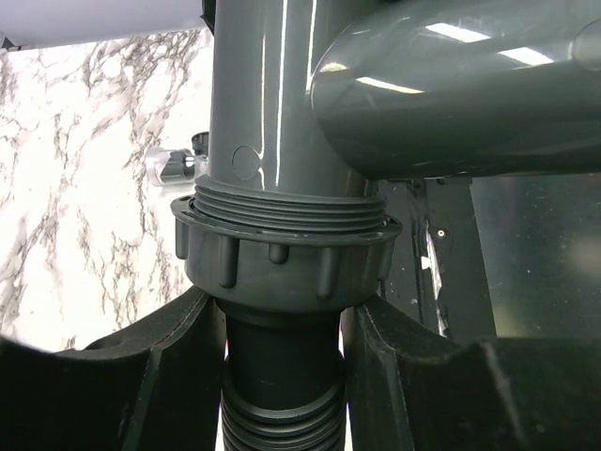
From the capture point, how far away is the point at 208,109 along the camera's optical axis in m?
0.606

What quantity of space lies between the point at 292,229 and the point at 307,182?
0.043ft

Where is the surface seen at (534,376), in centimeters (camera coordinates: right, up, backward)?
(2.7, -1.7, -4.2)

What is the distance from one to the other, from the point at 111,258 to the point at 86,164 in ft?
0.602

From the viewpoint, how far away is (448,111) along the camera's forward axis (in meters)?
0.078

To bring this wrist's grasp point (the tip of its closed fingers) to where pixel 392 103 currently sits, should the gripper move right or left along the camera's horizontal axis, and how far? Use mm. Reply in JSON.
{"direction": "right", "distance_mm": 27}

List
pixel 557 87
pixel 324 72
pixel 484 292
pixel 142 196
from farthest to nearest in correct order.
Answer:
pixel 142 196 > pixel 484 292 > pixel 324 72 > pixel 557 87

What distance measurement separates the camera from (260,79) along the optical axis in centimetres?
9.3

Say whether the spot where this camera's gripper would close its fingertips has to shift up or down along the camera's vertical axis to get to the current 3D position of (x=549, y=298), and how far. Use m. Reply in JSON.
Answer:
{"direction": "down", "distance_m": 0.061}

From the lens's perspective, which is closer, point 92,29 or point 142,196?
point 142,196

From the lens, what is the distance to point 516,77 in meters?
0.070

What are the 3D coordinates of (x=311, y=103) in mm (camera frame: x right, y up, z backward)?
(2, 32, -93)

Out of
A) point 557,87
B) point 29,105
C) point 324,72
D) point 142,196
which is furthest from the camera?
point 29,105

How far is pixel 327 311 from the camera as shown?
0.101 m

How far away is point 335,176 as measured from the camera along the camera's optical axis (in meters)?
0.098

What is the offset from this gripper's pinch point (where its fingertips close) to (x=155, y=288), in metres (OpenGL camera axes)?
(-0.195, -0.062, -0.351)

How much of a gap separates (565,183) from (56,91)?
0.847 meters

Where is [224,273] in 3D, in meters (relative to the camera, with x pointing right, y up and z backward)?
(-0.021, -0.012, -0.097)

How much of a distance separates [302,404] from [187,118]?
2.088 feet

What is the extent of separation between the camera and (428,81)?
7.9 centimetres

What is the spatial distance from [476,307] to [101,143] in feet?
2.030

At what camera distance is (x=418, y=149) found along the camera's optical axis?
0.087 m

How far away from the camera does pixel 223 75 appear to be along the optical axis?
0.328 feet

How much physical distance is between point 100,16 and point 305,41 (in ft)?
2.737

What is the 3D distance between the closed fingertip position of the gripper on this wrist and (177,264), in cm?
39.8

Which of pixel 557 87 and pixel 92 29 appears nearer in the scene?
pixel 557 87

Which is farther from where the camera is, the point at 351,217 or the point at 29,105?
the point at 29,105
